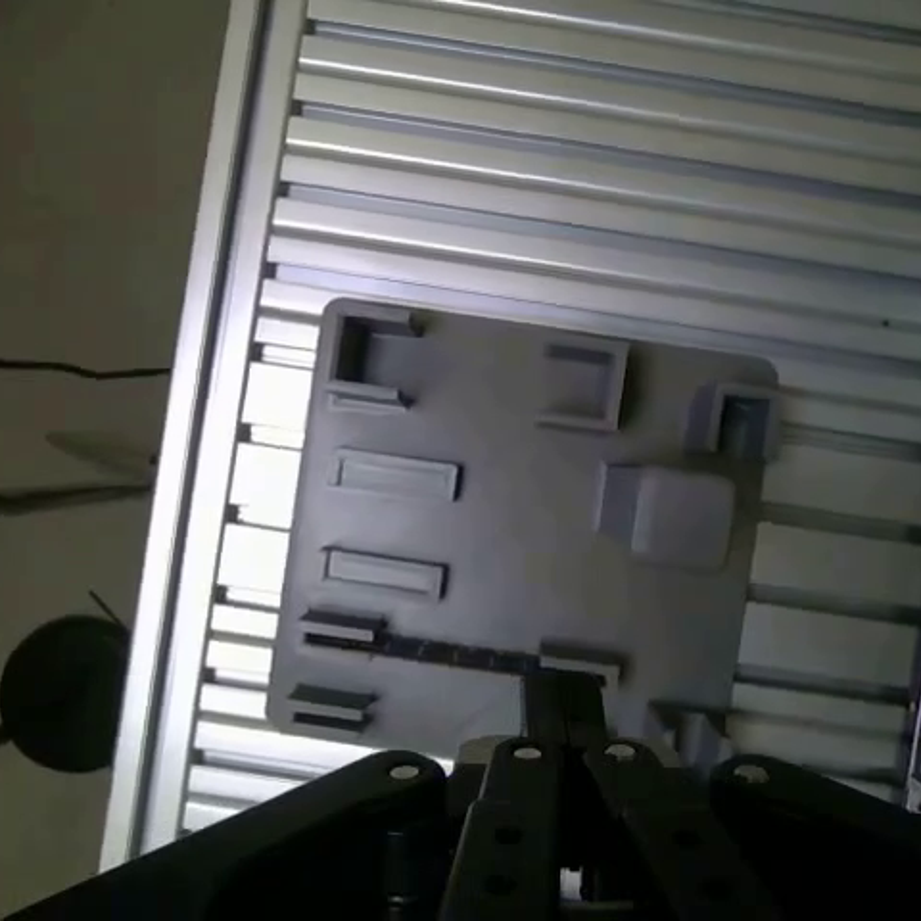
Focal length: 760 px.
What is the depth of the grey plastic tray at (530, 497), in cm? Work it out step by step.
True span ~ 21.4 cm
Opposite edges: (296, 513), (746, 576)
Apparent span = sqrt((746 - 296)**2 + (576 - 513)**2) = 454 px
Distance from the camera = focal length * true span / apparent span = 760 * 21.4 / 454 = 35.8 cm
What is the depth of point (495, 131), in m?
0.363
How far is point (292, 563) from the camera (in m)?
0.356
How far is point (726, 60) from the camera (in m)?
0.361
